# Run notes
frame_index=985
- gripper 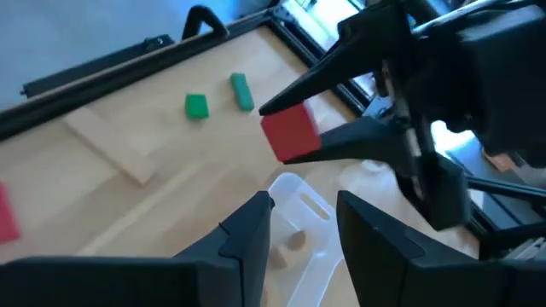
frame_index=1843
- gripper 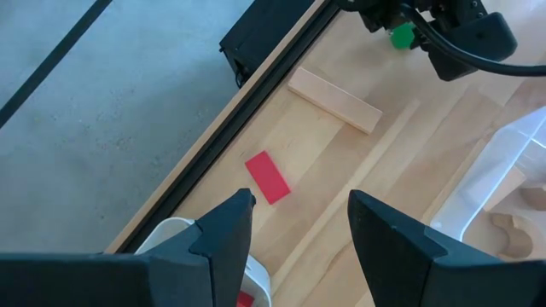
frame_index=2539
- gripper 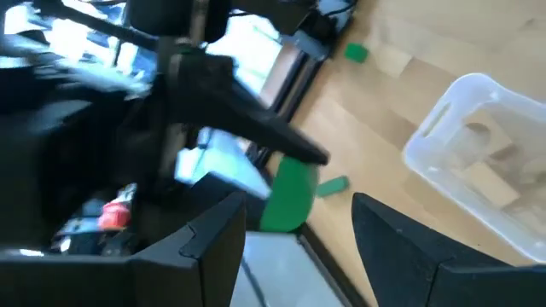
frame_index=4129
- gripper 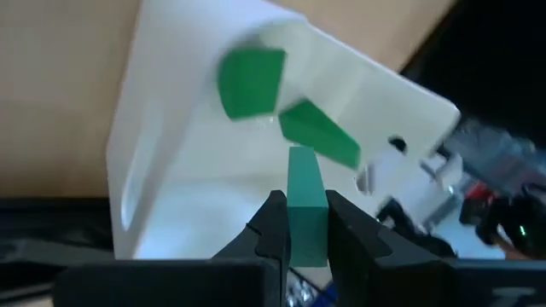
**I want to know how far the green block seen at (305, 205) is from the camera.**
about 3.4 inches

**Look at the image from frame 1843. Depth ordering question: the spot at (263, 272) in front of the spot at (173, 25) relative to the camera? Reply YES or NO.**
YES

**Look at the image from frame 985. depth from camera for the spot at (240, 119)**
about 18.7 inches

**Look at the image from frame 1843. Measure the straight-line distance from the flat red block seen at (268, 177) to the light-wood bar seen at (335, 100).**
about 5.0 inches

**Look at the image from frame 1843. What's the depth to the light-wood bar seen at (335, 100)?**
about 13.7 inches

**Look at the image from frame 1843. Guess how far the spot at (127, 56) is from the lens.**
about 50.9 inches

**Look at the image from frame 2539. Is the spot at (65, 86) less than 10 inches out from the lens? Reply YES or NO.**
YES

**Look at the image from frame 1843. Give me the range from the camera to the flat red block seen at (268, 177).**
about 13.3 inches

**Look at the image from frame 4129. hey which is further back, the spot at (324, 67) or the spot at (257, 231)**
the spot at (324, 67)

